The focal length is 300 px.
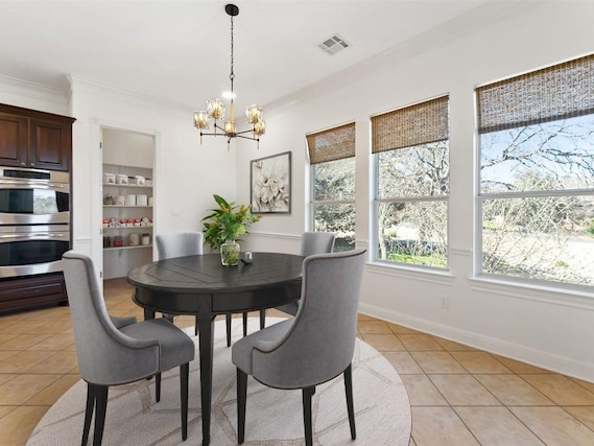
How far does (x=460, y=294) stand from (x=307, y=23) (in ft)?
9.40

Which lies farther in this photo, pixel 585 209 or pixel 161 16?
pixel 161 16

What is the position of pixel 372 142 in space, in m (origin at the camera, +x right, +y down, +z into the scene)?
(0.89, -0.95, 3.53)

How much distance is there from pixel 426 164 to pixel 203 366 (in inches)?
109

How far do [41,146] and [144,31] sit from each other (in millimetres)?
2013

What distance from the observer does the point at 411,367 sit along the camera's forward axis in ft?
7.66

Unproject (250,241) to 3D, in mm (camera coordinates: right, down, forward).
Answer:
(-828, 333, 5347)

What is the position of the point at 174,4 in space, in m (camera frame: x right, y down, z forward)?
(-1.02, -1.82, 2.53)

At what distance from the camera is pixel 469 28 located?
8.78 ft

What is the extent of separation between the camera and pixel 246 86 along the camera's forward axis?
4095mm

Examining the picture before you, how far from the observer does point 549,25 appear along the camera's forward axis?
2276 mm

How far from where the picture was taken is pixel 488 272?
2.72 m

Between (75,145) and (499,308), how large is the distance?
5109mm

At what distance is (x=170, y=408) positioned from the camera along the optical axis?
1.85 m

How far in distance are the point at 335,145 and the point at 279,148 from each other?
1.10 m

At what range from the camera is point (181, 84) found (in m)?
4.06

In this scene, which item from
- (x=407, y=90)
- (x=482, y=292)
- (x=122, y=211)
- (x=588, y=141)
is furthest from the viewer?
(x=122, y=211)

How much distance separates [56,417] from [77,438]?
293 millimetres

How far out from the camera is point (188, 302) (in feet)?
5.12

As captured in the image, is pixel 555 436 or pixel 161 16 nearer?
pixel 555 436

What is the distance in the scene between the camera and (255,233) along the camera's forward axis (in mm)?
5225

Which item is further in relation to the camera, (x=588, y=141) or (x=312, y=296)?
(x=588, y=141)

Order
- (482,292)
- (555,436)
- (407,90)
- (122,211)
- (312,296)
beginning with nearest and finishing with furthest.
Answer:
(312,296) < (555,436) < (482,292) < (407,90) < (122,211)
